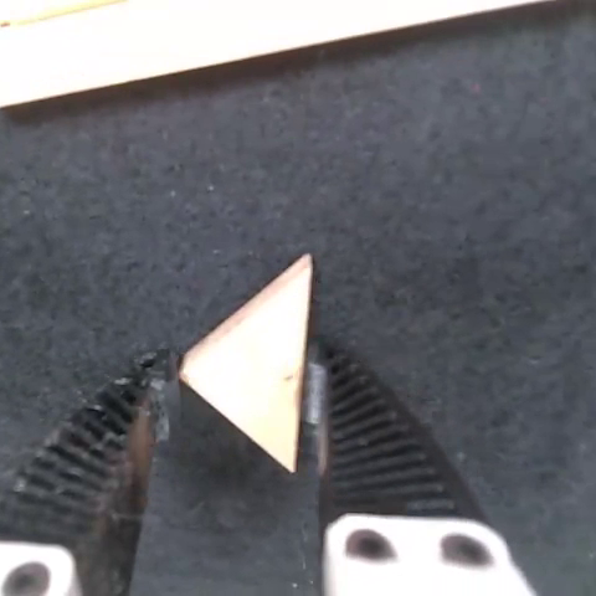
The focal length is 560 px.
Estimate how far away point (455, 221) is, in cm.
9.9
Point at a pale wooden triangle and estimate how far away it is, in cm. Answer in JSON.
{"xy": [260, 360], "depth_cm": 11.1}
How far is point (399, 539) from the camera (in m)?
0.077
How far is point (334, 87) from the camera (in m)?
0.090
